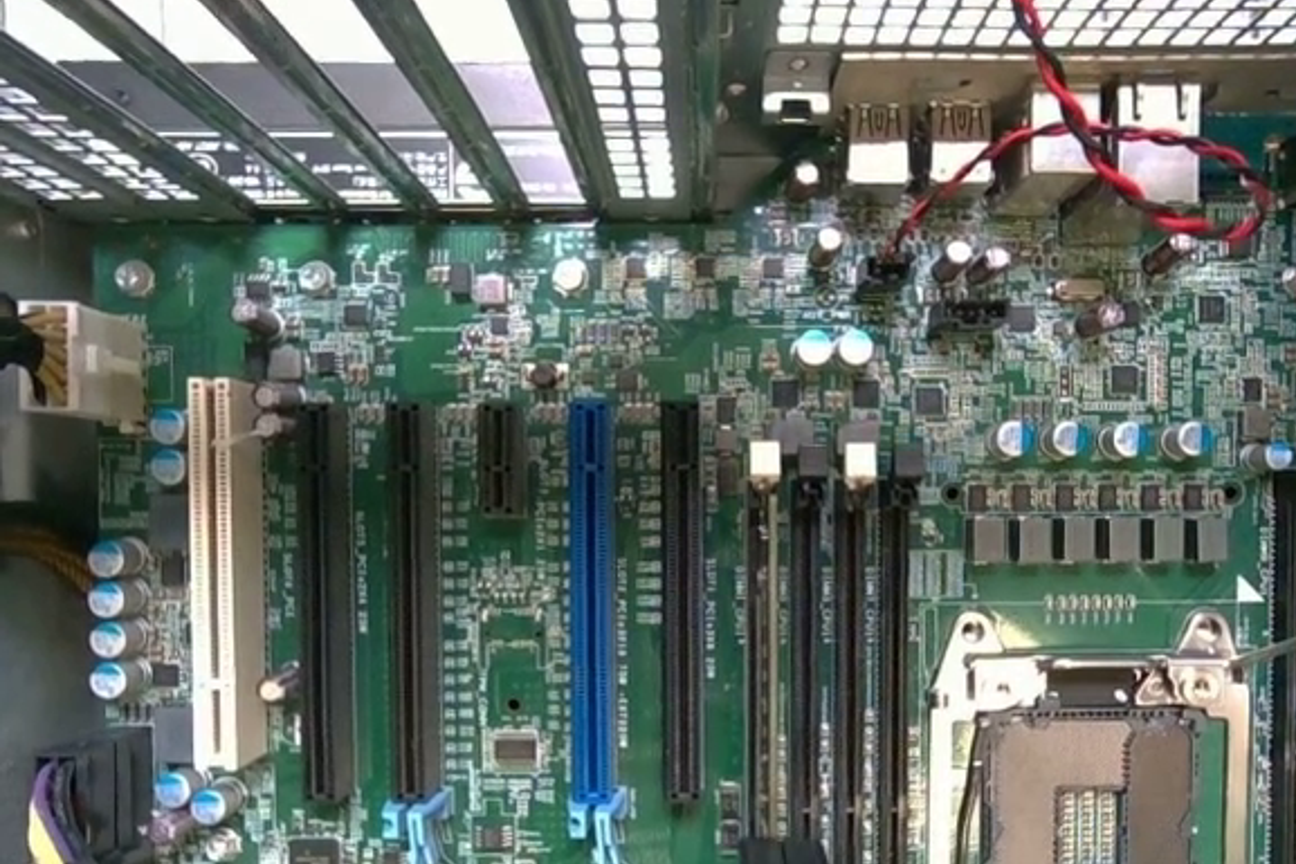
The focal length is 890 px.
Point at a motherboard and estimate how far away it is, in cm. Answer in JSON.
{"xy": [551, 562], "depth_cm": 20.6}
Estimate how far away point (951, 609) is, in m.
0.21
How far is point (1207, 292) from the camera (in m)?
0.21
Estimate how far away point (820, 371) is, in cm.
20.5
